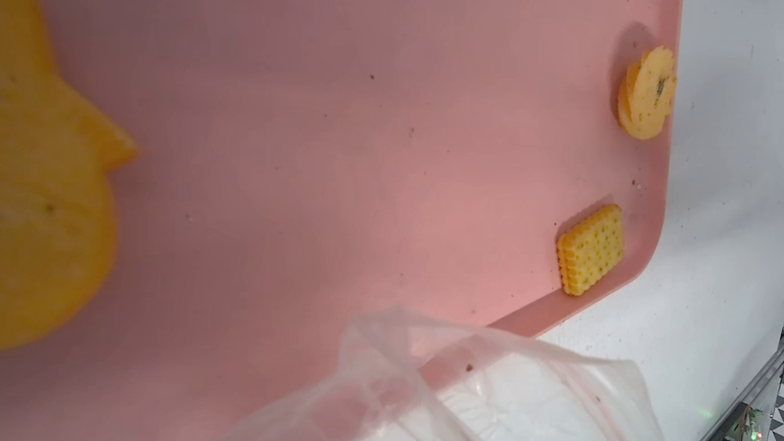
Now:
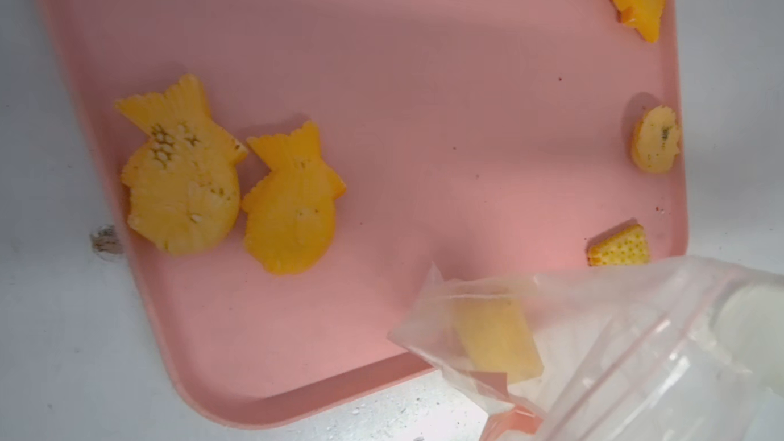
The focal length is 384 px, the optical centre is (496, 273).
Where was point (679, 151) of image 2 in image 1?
[670, 109]
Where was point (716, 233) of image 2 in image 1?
[683, 210]
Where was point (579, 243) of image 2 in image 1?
[549, 230]
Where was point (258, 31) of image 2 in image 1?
out of view
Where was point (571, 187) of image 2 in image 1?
[544, 153]
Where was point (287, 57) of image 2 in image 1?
out of view
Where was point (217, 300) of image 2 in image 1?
out of view
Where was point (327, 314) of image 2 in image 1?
[127, 396]
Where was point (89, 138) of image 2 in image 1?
out of view
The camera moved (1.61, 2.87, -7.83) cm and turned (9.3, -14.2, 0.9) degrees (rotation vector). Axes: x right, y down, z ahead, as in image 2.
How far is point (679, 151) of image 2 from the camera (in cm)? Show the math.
In image 1: (670, 109)
Lens distortion: small, but non-square pixels can throw off triangulation
Estimated depth: about 27.5 cm
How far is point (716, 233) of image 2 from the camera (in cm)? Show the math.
In image 1: (683, 210)
Lens distortion: small
Corrected for the turn = (683, 210) rotated by (-9.3, 14.2, -0.9) degrees = (815, 264)
Shift in x = 815 - 716 = 99 px
Pixels from centre = 815 - 496 = 319 px
Depth = (focal length * move right - pixels from centre * move ahead) / shift = (384 * 1.61 - 319 * (-7.83)) / 99 = (618.24 - (-2497.77)) / 99 = 3116.01 / 99 = 31.5 cm
